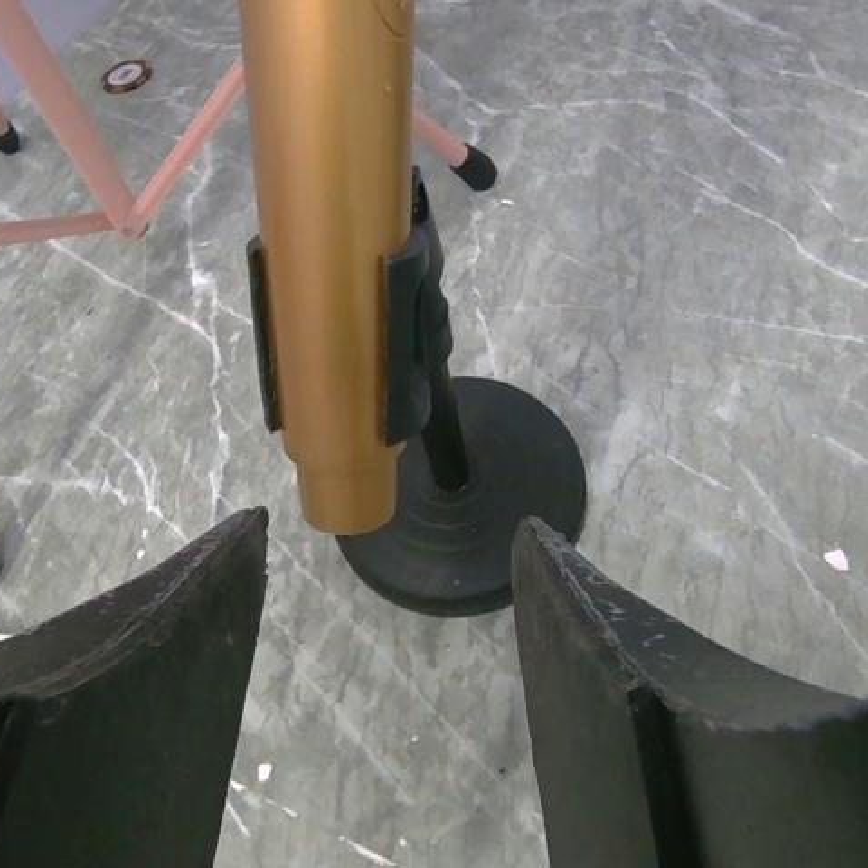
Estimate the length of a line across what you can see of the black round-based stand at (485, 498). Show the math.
Real span ≈ 11.1 cm
Edges: (407, 607), (549, 411)
Apparent span = √((549 − 407)² + (607 − 411)²) = 242 px
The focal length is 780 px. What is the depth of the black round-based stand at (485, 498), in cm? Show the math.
Depth = focal length × real span / apparent span = 780 × 11.1 / 242 = 35.8 cm
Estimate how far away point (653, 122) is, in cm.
47.6
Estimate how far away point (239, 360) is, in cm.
42.4
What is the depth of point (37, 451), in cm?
41.2
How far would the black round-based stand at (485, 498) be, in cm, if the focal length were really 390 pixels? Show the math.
Depth = focal length × real span / apparent span = 390 × 11.1 / 242 = 17.9 cm
